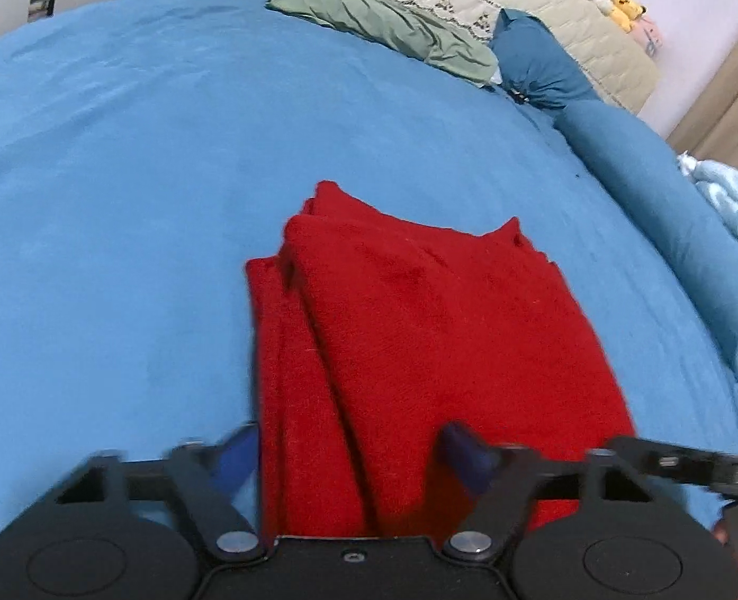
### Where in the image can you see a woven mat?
I can't find the woven mat in this picture.

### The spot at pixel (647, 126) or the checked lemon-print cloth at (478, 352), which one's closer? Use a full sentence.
I don't see the checked lemon-print cloth anywhere in the frame.

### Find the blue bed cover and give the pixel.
(93, 209)

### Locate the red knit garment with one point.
(411, 342)

